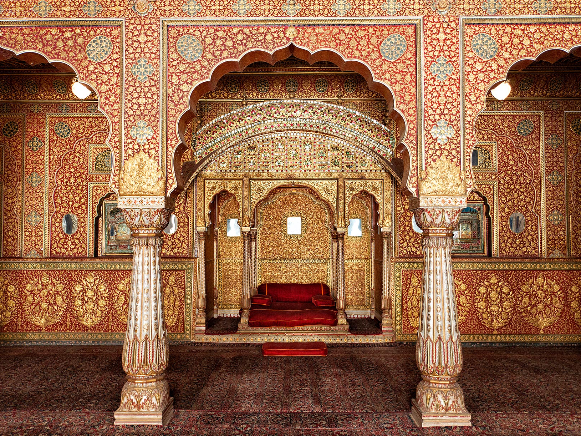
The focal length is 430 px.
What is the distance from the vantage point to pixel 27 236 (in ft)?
23.4

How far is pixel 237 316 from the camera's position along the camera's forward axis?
351 inches

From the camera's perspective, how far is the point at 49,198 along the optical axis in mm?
7184

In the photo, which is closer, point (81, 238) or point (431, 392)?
point (431, 392)

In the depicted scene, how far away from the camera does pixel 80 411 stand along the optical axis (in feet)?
14.3

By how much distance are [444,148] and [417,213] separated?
66cm

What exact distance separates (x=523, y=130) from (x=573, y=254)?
2181 mm

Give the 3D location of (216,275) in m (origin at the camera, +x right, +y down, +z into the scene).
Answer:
(-1.56, 1.21, 9.04)

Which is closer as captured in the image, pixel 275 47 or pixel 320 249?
pixel 275 47

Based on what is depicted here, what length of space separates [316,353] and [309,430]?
2.53m

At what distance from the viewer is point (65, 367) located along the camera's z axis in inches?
231

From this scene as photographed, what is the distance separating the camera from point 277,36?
412 centimetres

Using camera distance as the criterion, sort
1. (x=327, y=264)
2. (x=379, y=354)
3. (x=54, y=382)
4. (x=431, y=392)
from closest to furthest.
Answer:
(x=431, y=392)
(x=54, y=382)
(x=379, y=354)
(x=327, y=264)

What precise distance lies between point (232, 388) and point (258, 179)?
3.98 m

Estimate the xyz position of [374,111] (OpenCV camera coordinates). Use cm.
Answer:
(146, -185, 739)

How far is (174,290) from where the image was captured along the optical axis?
23.8ft

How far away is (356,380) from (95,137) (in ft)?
18.6

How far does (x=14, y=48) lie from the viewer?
408 cm

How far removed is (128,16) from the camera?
13.6 feet

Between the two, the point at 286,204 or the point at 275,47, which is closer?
the point at 275,47

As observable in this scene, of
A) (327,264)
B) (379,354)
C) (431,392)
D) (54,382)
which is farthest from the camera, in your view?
(327,264)

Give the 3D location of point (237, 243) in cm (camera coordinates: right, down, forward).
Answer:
(-113, 54, 908)

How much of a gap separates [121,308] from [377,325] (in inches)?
178
